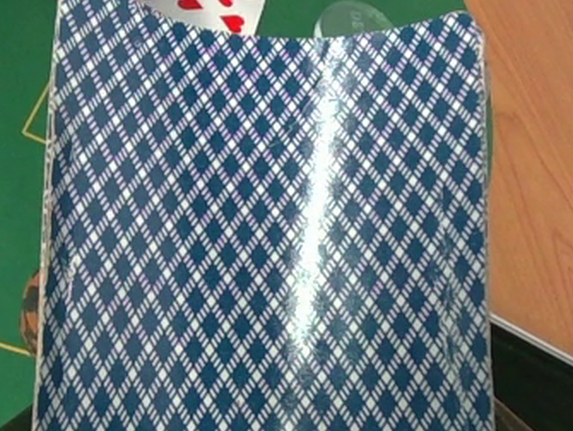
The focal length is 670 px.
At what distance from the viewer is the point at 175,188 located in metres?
0.079

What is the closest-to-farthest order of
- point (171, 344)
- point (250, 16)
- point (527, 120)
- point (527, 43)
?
1. point (171, 344)
2. point (250, 16)
3. point (527, 120)
4. point (527, 43)

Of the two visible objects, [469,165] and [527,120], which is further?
[527,120]

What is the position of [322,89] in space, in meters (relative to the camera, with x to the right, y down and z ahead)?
(0.005, -0.016, 0.086)

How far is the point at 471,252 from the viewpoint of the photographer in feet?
0.266

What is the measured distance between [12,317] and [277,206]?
25.5cm

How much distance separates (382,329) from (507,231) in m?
0.383

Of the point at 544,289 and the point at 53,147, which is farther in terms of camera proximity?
the point at 544,289

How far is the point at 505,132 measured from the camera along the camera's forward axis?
47.0 centimetres

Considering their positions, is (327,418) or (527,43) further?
(527,43)

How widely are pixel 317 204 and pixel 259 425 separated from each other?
0.086 ft

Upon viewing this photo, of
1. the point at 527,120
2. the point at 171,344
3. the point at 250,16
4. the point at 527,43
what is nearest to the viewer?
the point at 171,344

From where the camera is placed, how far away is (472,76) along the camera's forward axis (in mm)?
88

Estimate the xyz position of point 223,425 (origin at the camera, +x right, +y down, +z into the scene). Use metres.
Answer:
(-0.007, 0.023, 0.073)

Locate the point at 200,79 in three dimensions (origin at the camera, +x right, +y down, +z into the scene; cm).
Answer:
(-1.1, -1.7, 8.4)

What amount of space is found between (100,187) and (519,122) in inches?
17.62

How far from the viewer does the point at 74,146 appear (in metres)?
0.077

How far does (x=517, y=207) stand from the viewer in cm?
44.8

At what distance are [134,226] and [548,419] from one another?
1.189 feet

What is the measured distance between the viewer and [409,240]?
0.266ft

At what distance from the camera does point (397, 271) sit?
0.262 feet

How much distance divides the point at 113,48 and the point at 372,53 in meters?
0.034

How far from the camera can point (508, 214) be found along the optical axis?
1.457ft
